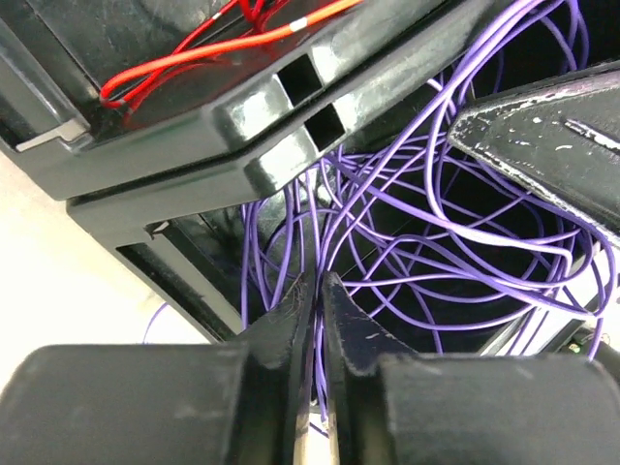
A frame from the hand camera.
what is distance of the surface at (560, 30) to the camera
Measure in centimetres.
14.0 centimetres
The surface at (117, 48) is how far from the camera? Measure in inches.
4.5 inches
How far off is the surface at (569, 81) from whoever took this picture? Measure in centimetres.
11.6 centimetres
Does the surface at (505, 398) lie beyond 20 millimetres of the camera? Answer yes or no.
yes
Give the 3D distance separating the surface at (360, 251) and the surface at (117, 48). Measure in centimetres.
12.6 centimetres
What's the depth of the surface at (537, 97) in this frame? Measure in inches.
4.7 inches
